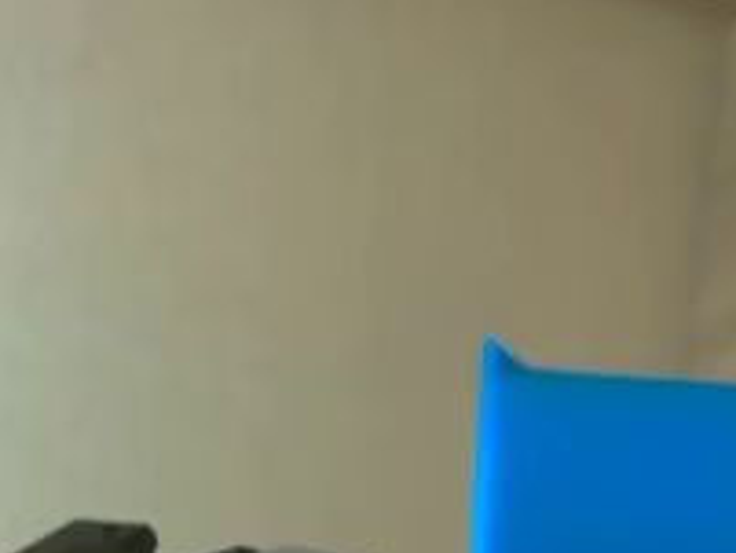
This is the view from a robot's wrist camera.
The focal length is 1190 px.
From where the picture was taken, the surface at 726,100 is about 36.6 inches away.
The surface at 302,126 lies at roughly 33.7 inches from the camera.
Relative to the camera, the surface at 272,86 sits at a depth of 33.7 inches.
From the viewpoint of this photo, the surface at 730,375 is 31.5 inches away.
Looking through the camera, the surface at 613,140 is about 35.6 inches away.
